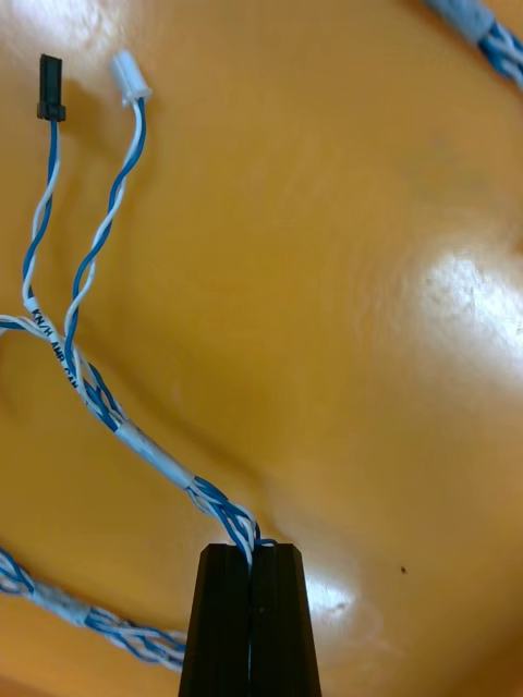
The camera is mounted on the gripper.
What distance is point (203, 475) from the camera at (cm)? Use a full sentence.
Seen from the camera, point (203, 475) lies at a depth of 12 centimetres.
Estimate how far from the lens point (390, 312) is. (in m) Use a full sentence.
From the viewpoint of this photo, point (390, 312) is 0.10 metres away.
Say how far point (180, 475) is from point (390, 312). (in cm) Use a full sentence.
A straight line from point (180, 475) to point (390, 312) would be 7 centimetres long.
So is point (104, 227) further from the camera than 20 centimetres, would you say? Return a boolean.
false
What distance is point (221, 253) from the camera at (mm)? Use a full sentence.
From the viewpoint of this photo, point (221, 253) is 99 millimetres away.
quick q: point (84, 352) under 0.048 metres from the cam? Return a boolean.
false
